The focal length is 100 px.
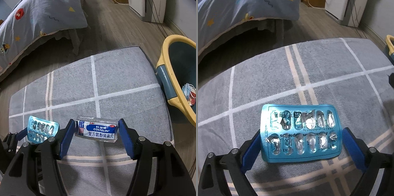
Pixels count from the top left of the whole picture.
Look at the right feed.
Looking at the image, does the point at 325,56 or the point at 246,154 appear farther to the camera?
the point at 325,56

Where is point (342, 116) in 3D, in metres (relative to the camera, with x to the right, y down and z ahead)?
(0.063, 0.026, 0.124)

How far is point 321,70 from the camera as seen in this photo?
155 millimetres

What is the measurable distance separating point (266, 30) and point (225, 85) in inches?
27.34

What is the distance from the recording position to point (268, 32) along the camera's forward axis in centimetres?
60.7

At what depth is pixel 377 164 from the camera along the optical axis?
0.132ft

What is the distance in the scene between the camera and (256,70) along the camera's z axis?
162 mm

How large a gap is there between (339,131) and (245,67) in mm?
190

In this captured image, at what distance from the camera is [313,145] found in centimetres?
10.0

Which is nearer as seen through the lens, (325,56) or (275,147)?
(275,147)

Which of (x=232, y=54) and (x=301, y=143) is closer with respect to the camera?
(x=301, y=143)

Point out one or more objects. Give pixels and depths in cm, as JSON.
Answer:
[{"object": "torn blue foil blister pack", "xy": [300, 135], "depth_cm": 10.3}]

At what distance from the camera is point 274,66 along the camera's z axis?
0.163 m

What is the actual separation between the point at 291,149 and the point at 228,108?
0.122 m

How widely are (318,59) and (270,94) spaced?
0.331 ft

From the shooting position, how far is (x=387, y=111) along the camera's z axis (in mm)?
119

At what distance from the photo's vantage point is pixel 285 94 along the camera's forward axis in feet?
0.465

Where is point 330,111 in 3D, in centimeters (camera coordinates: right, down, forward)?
(4.4, 1.7, 12.0)
